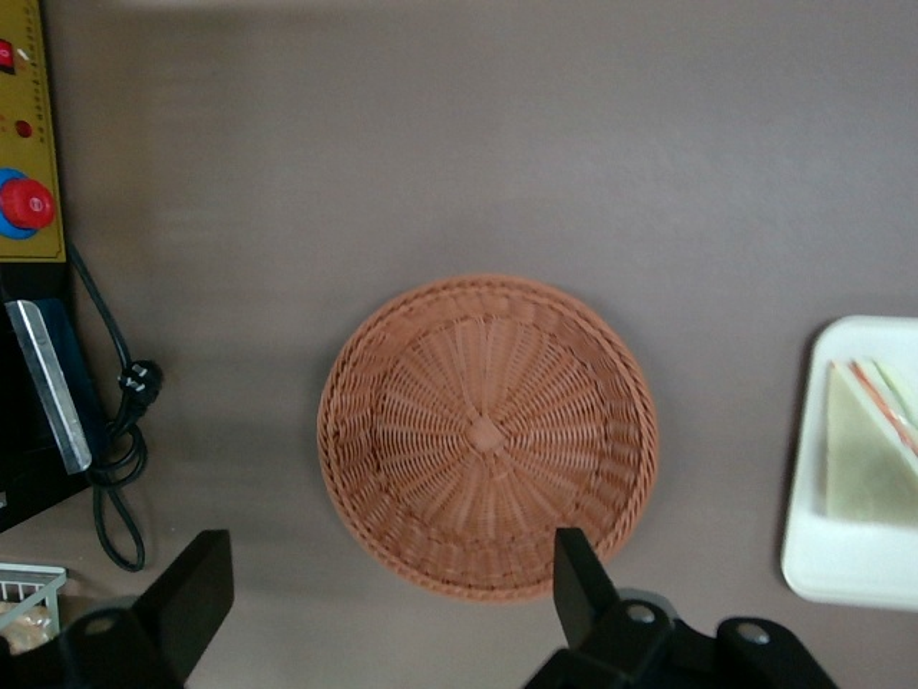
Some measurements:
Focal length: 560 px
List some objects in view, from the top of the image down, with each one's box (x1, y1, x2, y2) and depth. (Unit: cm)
black power cord: [67, 241, 164, 573], 53.0 cm
round brown wicker basket: [318, 276, 657, 601], 51.5 cm
white rectangular plate: [782, 316, 918, 610], 51.5 cm
sandwich: [826, 359, 918, 525], 48.9 cm

